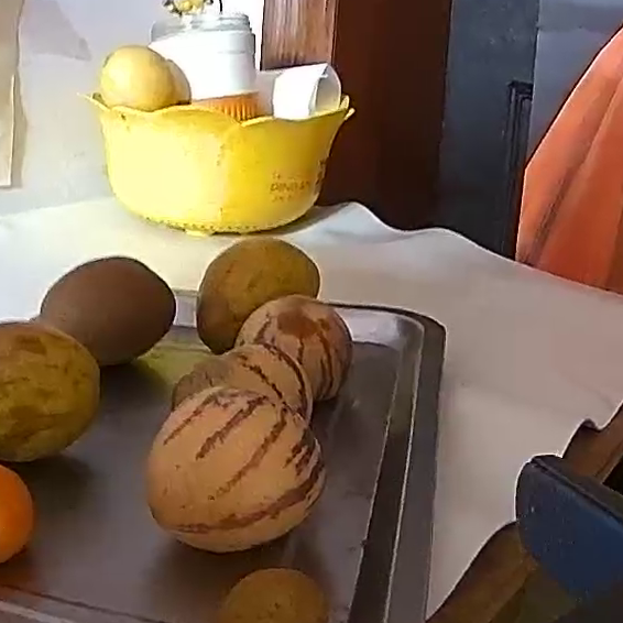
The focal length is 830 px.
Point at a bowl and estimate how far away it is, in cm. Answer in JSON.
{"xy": [188, 168], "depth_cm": 58.0}
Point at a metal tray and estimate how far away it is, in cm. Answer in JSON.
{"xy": [104, 601], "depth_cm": 22.3}
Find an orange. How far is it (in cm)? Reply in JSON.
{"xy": [6, 492], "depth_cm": 23.4}
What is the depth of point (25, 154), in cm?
65.6
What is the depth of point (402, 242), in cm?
63.3
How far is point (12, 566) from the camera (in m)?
0.235
